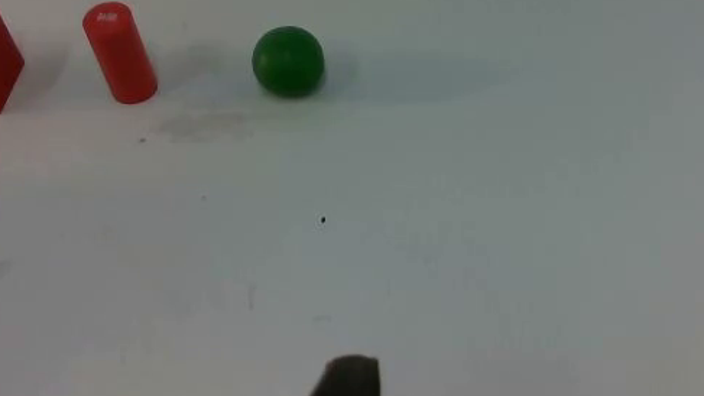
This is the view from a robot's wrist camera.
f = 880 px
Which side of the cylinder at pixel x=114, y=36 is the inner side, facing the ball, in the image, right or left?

right

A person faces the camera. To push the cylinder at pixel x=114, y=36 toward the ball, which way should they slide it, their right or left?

left

